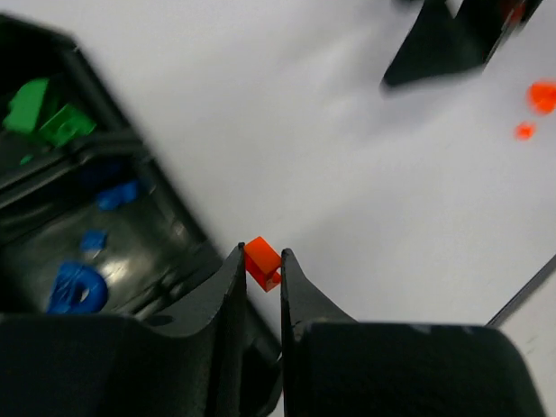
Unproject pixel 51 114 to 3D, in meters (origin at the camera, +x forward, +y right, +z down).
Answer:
(0.317, -0.205, -0.085)

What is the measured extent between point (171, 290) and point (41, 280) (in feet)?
0.444

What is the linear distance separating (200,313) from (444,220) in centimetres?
39.6

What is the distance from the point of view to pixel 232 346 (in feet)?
0.297

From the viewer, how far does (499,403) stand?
0.096 ft

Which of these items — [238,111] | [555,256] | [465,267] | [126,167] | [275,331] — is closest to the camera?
[126,167]

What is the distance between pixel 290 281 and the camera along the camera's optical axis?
0.344ft

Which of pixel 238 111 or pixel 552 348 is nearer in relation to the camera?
pixel 238 111

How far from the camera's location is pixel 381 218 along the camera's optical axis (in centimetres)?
39.4

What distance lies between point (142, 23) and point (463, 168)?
401mm

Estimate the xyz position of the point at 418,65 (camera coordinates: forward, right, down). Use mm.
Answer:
(273, 109, -112)

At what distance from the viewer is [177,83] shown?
0.364m

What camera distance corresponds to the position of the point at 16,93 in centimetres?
32.3

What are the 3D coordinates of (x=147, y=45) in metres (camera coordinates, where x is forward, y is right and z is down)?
(0.363, -0.135, -0.168)

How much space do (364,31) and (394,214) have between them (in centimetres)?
22.5

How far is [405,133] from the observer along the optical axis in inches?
16.48

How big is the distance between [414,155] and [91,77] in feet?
1.144

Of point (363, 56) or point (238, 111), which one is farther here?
point (363, 56)

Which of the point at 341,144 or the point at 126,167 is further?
the point at 341,144

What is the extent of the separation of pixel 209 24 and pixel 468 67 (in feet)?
0.867

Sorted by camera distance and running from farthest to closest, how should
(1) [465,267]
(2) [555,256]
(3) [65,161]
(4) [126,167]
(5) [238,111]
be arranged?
1. (2) [555,256]
2. (1) [465,267]
3. (5) [238,111]
4. (4) [126,167]
5. (3) [65,161]

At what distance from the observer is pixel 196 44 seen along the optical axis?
375 mm

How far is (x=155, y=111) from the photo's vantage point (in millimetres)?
354
